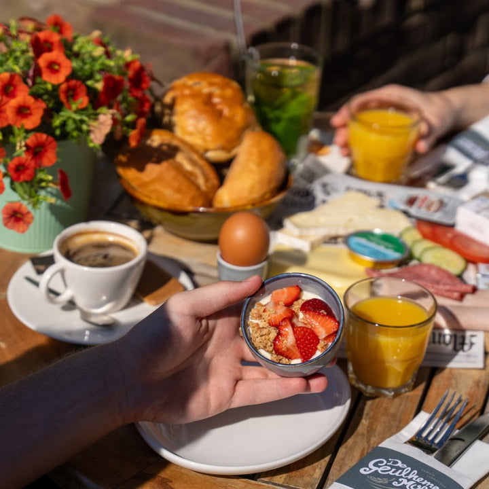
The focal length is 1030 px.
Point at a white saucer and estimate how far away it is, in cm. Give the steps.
Pixel: (254, 433)
Endpoints: (160, 454), (348, 411)
Size in the image = sqrt((348 - 160)**2 + (454 - 411)**2) = 193 px
True size ~ 15.1 cm
Depth = focal length * true size / size in the image = 1030 * 15.1 / 193 = 80.6 cm
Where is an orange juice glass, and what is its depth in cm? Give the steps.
Pixel: (387, 334)
Endpoints: (379, 395), (392, 277)
Size in the image = sqrt((392 - 379)**2 + (395 - 277)**2) = 119 px
True size ~ 10.0 cm
Depth = focal length * true size / size in the image = 1030 * 10.0 / 119 = 86.6 cm
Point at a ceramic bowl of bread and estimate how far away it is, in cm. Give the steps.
Pixel: (204, 160)
Endpoints: (140, 210), (254, 119)
Size in the image = sqrt((254 - 140)**2 + (210 - 119)**2) = 146 px
True size ~ 14.4 cm
Depth = focal length * true size / size in the image = 1030 * 14.4 / 146 = 101.6 cm
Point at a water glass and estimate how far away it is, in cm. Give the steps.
Pixel: (284, 89)
Endpoints: (280, 42), (289, 156)
Size in the image = sqrt((289 - 280)**2 + (156 - 42)**2) = 114 px
True size ~ 12.6 cm
Depth = focal length * true size / size in the image = 1030 * 12.6 / 114 = 113.8 cm
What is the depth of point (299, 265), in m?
0.981
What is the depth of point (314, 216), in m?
1.053
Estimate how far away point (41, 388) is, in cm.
77.8
